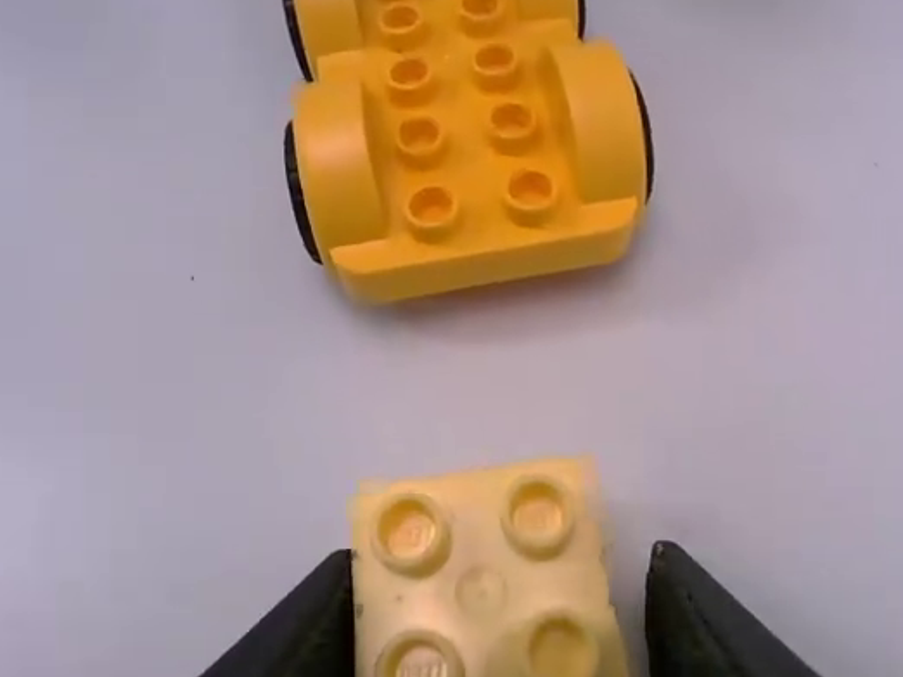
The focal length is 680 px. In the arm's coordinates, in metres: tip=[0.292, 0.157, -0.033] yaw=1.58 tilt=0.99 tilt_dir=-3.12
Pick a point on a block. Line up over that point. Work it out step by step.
Block: pixel (488, 638)
Where the gripper would land: (505, 584)
Gap right in the picture ≈ -0.002 m
Gap up in the picture ≈ -0.008 m
Picture right, in the arm's axes = (cos(yaw), sin(yaw)) = (cos(1.58), sin(1.58)) = (-0.009, 1.000)
Picture up, in the arm's axes = (-sin(yaw), cos(yaw)) = (-1.000, -0.009)
Move = gap right * picture right + gap up * picture up = -0.002 * (-0.009, 1.000) + (-0.008) * (-1.000, -0.009) = (0.008, -0.002) m
Goal = tip + move = (0.292, 0.157) + (0.008, -0.002) = (0.300, 0.155) m
Distance to move = sqrt(0.008^2 + (-0.002)^2) = 0.008 m
Already lined up (within 0.02 m)? 0.008 < 0.02, so yes
